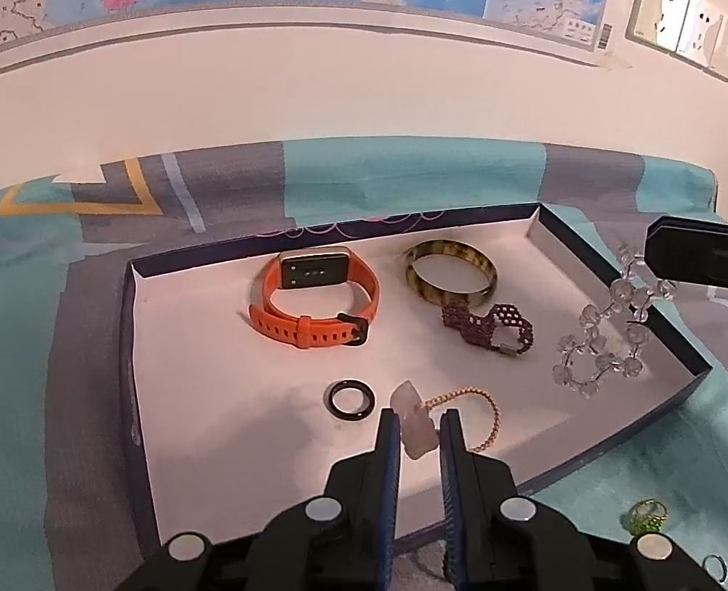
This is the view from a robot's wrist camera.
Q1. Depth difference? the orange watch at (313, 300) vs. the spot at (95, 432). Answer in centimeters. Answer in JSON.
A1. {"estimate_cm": 8.3}

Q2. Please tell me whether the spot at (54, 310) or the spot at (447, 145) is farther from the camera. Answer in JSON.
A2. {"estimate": "spot at (447, 145)"}

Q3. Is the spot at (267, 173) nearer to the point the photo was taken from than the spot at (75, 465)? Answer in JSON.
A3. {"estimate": false}

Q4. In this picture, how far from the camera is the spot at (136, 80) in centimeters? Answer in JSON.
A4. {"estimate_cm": 26.8}

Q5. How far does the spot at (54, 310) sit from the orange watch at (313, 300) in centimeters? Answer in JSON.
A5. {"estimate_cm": 17.1}

